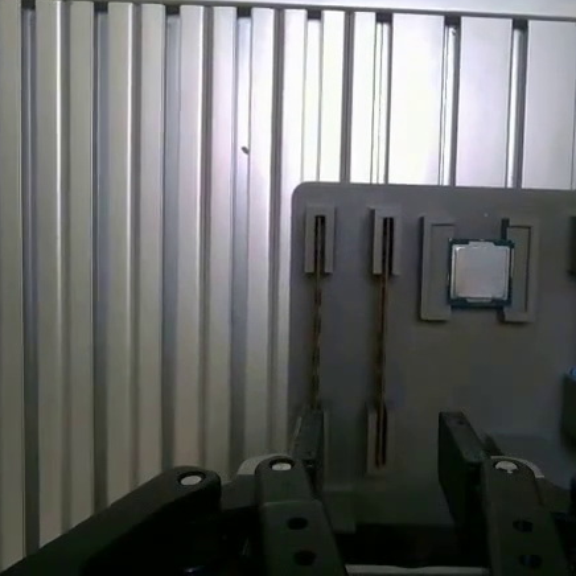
- For a two-finger grasp, how wide is the small square silver processor chip at (480, 264)? Tell me briefly.
- Around 0.034 m, I'd say.
- Report the depth value at the small square silver processor chip at (480, 264). Tell me briefly.
- 0.285 m or so.
